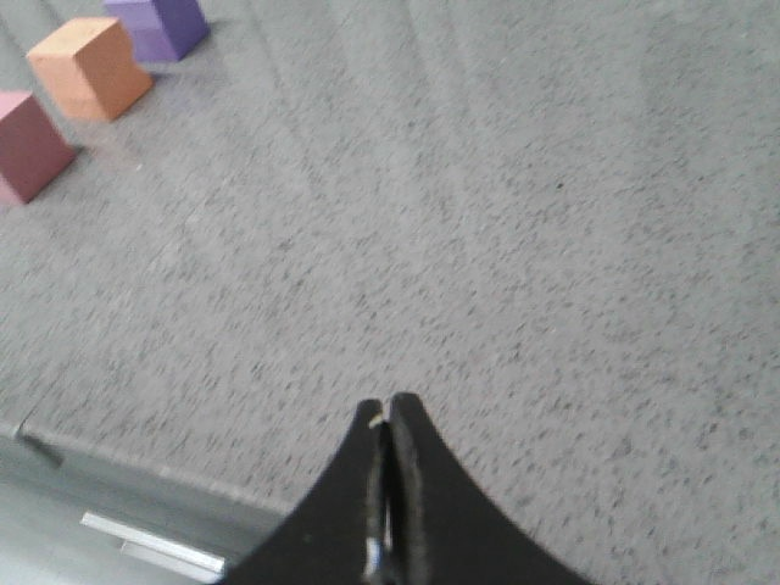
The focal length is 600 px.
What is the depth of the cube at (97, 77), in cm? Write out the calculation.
True size: about 8.7 cm
Edge pixels: (63, 26), (121, 113)
Size in the image = sqrt((121 - 63)^2 + (113 - 26)^2) = 105 px
Depth = focal length * true size / size in the image = 600 * 8.7 / 105 = 49.7 cm
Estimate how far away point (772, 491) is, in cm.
21.8
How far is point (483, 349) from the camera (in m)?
0.29
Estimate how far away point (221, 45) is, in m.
0.59
